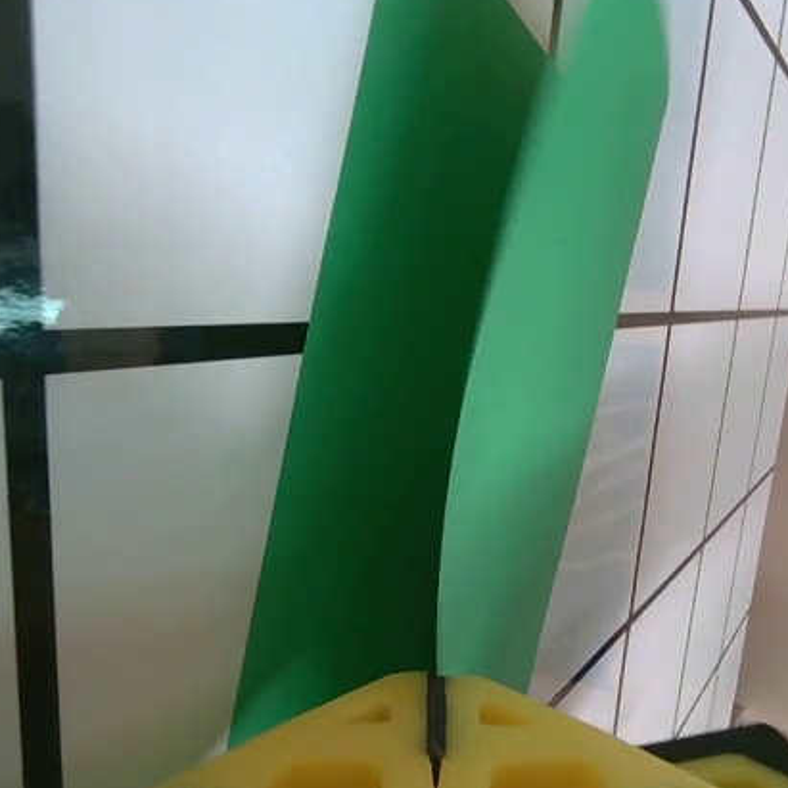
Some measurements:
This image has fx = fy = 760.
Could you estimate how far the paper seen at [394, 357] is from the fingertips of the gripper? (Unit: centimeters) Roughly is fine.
5 cm
